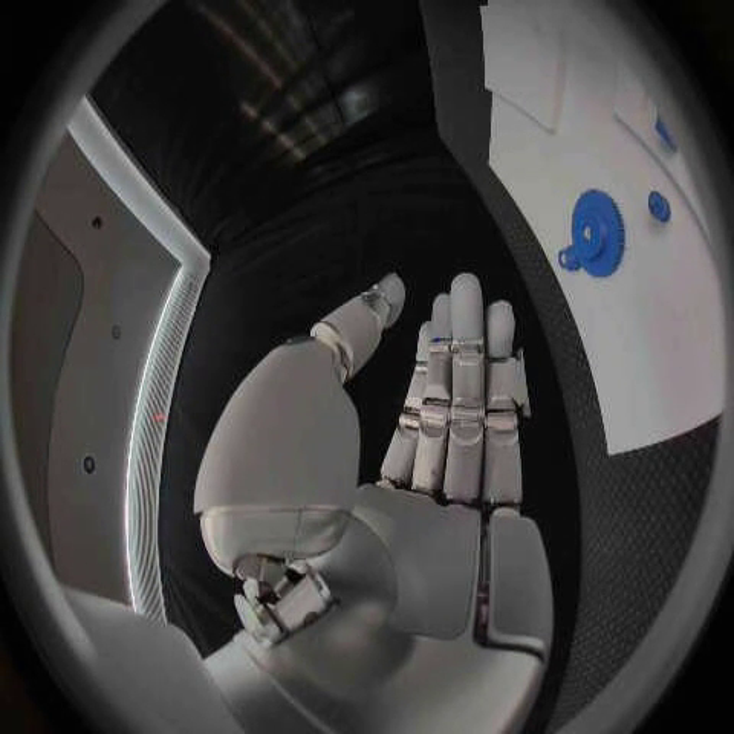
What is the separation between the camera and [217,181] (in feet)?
3.095

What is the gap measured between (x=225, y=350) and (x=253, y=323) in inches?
8.56

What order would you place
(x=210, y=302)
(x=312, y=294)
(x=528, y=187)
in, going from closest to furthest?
(x=528, y=187), (x=312, y=294), (x=210, y=302)

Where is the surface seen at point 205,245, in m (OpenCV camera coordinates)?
(-1.404, -0.833, 1.328)

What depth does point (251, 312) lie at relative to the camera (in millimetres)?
991

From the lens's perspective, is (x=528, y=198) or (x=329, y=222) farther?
(x=329, y=222)

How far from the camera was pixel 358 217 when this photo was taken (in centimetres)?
94.6

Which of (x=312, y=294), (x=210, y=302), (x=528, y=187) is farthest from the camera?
(x=210, y=302)

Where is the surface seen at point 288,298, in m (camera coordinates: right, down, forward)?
(-0.388, -0.259, 0.925)

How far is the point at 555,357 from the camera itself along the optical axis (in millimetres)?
209

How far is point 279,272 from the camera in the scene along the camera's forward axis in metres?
1.022

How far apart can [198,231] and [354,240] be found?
1413 mm

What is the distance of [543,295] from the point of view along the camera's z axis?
0.709 ft

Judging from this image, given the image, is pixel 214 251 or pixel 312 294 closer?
pixel 312 294

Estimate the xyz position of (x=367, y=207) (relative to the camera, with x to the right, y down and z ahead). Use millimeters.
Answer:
(-10, -661, 953)

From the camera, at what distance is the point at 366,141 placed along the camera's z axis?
951 mm

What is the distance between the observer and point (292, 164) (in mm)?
1006

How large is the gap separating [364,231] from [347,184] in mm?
441

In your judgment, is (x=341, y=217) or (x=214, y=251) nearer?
(x=341, y=217)

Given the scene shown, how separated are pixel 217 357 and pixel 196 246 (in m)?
1.015

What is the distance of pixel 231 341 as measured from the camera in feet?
3.200

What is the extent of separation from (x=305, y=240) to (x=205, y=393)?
0.877 m

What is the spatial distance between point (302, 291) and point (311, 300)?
9.4cm
